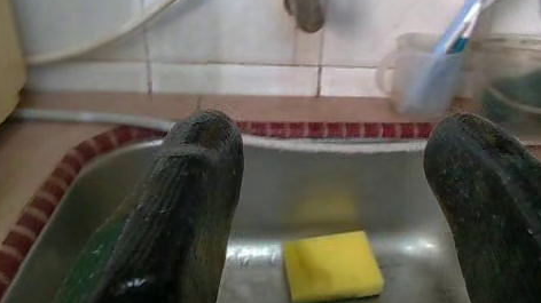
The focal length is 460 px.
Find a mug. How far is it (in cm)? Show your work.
Location: (425, 80)
Endpoints: (402, 113), (434, 35)
Span in pixels = sqrt((434 - 402)**2 + (113 - 35)**2) = 84 px
Actual span ~ 9.1 cm
Depth = focal length * actual span / span in pixels = 460 * 9.1 / 84 = 49.8 cm
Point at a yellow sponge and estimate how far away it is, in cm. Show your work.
Location: (328, 266)
Endpoints: (287, 274), (377, 262)
Span in pixels = sqrt((377 - 287)**2 + (274 - 262)**2) = 91 px
Actual span ~ 9.4 cm
Depth = focal length * actual span / span in pixels = 460 * 9.4 / 91 = 47.5 cm
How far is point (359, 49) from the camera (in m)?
0.516
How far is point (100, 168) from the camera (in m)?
0.403
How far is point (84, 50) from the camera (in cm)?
47.5
